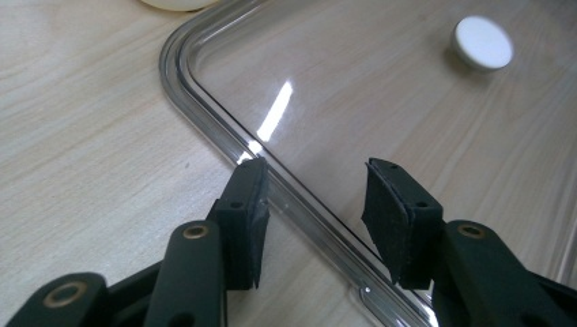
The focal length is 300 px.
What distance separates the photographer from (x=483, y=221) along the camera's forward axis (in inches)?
5.39

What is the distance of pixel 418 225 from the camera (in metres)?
0.07

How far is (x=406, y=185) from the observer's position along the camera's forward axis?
0.08 metres

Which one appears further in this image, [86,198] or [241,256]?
[86,198]

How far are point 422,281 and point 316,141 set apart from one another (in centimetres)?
7.3

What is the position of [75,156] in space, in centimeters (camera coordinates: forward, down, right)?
(10.5, -0.3, -7.6)

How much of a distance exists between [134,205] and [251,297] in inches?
2.04

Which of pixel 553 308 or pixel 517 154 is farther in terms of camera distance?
pixel 517 154

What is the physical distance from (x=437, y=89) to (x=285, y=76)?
89mm

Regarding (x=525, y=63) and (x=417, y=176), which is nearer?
(x=417, y=176)

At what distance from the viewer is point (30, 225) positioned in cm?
9.3

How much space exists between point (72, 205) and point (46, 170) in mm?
16

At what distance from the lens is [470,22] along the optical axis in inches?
6.94

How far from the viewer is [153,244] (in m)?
0.10

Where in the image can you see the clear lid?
(381,102)

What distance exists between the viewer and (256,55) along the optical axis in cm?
14.3

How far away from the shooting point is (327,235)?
0.12 meters

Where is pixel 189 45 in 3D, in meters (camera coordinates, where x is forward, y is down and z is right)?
(0.136, -0.054, -0.046)
